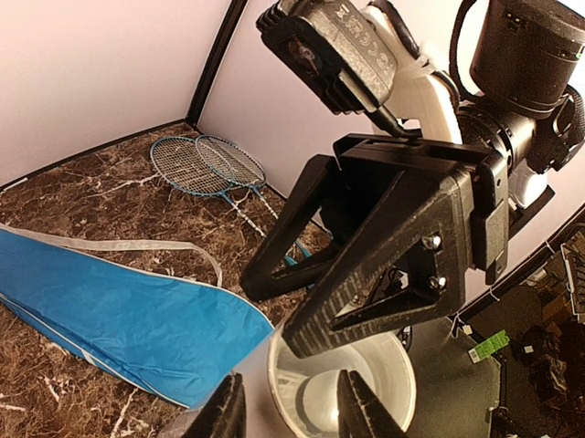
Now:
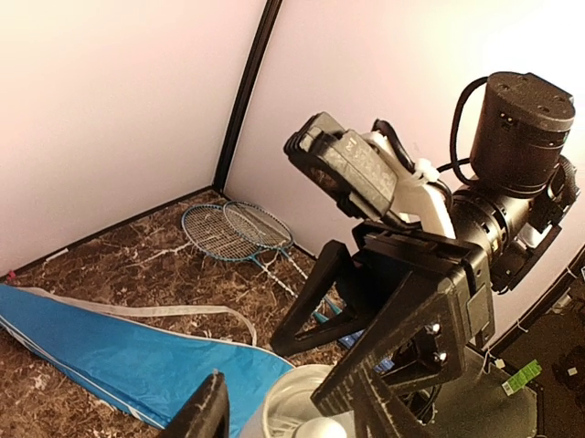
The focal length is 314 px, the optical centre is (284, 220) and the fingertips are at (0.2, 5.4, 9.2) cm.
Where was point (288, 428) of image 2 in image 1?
[286, 383]
